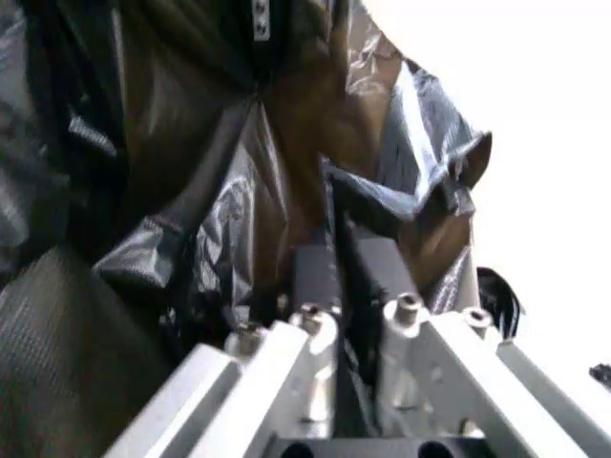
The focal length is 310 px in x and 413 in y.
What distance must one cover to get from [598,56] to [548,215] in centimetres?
18.6

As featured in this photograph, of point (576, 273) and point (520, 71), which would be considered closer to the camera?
point (576, 273)

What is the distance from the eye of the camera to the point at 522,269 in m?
0.397

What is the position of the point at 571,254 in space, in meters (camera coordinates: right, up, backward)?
(0.334, -0.024, -0.376)

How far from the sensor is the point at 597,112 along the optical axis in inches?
15.87

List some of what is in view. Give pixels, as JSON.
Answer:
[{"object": "bag", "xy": [286, 191]}]

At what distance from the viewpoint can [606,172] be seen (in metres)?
0.380

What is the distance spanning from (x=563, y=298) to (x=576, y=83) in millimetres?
231

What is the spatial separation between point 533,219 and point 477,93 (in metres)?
0.178

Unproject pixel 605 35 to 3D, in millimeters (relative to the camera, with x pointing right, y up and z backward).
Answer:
(420, 199, -422)

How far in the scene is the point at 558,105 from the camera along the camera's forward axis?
1.407ft

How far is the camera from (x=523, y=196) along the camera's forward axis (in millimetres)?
419

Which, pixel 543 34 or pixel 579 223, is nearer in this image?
pixel 579 223

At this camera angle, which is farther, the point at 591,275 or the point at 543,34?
the point at 543,34

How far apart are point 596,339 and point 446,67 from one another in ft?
1.205

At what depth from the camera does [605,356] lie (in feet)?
1.107

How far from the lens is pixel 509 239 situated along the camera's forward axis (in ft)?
1.357

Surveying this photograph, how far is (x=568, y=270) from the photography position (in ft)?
1.224
